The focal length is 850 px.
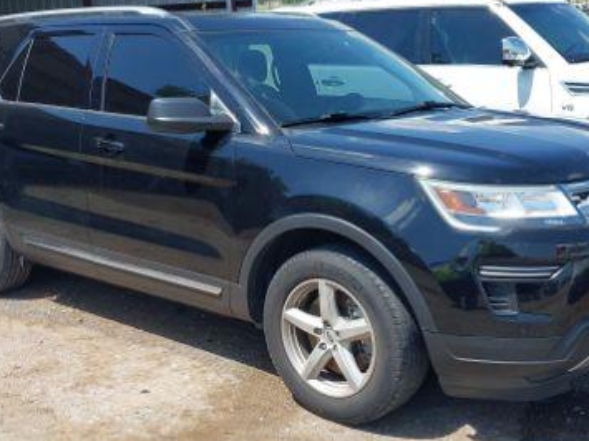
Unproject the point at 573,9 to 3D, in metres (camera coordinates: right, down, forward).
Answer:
(2.50, -1.90, 7.63)

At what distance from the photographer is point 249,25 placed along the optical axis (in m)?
4.67

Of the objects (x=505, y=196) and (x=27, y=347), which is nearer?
(x=505, y=196)

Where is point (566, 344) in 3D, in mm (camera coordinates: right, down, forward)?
(1062, 483, 3321)

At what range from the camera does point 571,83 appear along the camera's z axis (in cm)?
665

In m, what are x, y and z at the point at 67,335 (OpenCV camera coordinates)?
(-1.35, 0.68, 5.00)

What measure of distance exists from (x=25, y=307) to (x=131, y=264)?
135 cm

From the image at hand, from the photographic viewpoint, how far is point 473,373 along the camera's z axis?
11.2 feet

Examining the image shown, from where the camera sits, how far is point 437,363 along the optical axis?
3.47 metres

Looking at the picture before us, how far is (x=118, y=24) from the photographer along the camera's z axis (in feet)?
15.4

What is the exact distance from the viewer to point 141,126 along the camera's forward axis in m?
4.38

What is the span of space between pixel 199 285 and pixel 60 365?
3.18ft

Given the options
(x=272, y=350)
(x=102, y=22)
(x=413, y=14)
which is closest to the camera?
(x=272, y=350)

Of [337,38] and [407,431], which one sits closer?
[407,431]

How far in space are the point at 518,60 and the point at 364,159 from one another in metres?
3.50

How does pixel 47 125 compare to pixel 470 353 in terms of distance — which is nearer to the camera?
pixel 470 353

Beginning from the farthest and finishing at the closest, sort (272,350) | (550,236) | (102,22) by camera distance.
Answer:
1. (102,22)
2. (272,350)
3. (550,236)

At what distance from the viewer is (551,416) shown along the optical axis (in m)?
3.85

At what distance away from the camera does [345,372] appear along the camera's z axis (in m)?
3.70

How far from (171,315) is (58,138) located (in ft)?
4.28

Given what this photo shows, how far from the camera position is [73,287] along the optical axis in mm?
5907

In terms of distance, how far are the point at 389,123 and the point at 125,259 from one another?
162 cm

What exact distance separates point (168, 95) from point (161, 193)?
0.51m
